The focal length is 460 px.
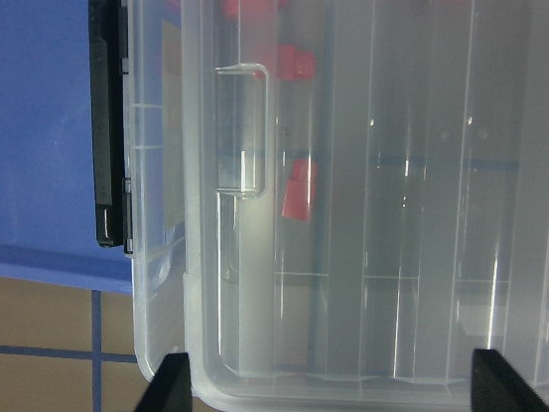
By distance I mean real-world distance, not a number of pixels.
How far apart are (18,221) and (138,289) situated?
0.842ft

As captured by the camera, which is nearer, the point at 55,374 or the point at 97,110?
the point at 97,110

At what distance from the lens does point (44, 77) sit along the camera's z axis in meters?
0.469

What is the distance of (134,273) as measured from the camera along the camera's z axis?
0.316 m

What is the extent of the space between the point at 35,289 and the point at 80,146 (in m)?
0.166

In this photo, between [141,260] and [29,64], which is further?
[29,64]

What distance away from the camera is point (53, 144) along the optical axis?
1.574 feet

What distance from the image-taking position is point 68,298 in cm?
50.9

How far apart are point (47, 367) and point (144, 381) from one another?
11.1cm

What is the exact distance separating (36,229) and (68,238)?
0.036 metres

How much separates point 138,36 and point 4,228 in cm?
31.6

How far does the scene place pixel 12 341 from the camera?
1.722 feet

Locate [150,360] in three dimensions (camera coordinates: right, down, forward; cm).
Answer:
(-8.3, 10.4, 31.5)

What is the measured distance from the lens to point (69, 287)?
19.93 inches

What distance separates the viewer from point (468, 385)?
26.9cm

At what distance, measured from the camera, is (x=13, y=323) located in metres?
0.520

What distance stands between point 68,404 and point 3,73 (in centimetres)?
36.6

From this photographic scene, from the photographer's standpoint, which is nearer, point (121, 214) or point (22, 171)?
point (121, 214)

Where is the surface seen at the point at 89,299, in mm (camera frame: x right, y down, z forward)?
(-199, 101, 507)

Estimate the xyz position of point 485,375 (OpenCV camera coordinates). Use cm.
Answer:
(6.2, 5.0, 13.3)

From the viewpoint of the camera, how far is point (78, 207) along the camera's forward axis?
488mm
